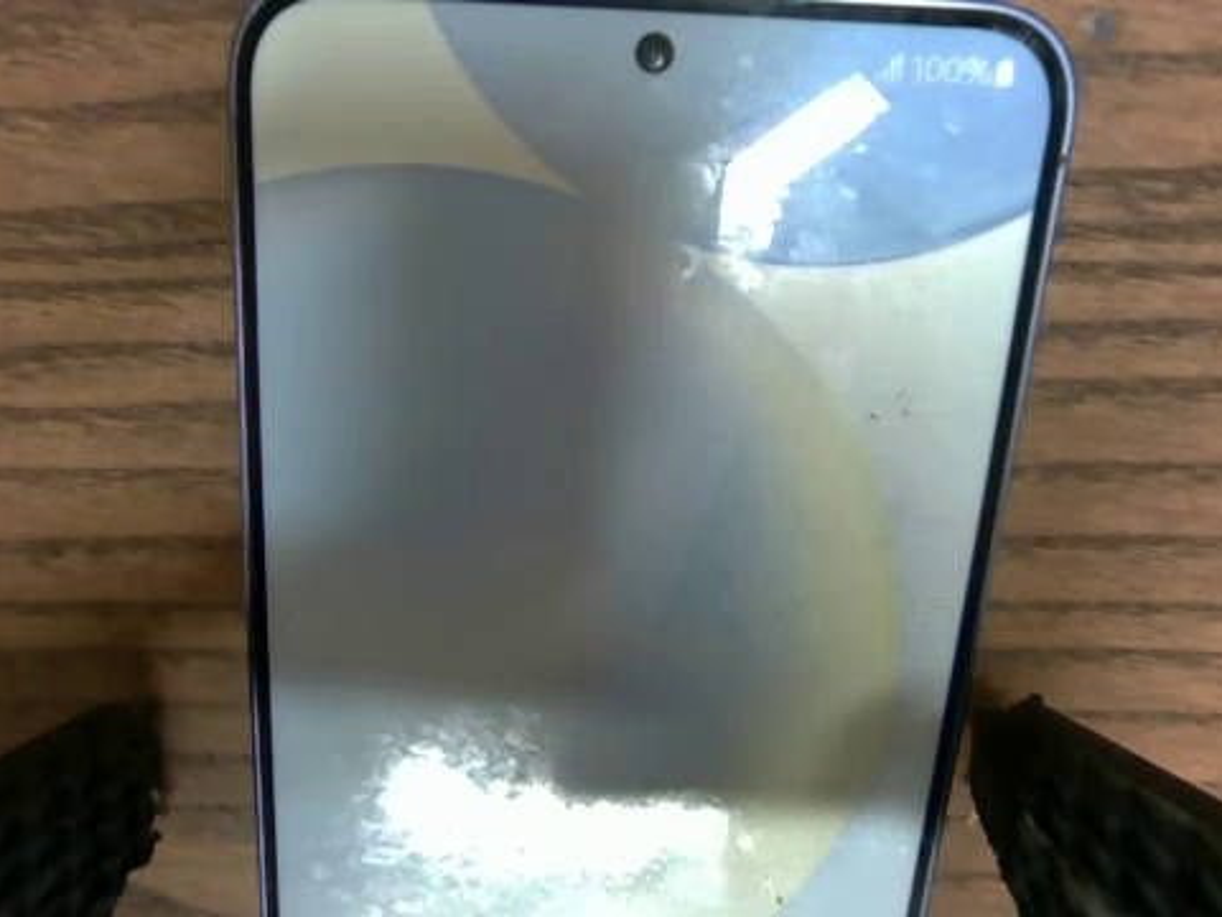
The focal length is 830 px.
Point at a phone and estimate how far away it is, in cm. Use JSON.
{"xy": [642, 240], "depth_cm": 7.5}
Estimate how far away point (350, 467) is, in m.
0.08
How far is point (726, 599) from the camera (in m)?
0.08
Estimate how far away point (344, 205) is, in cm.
7.5
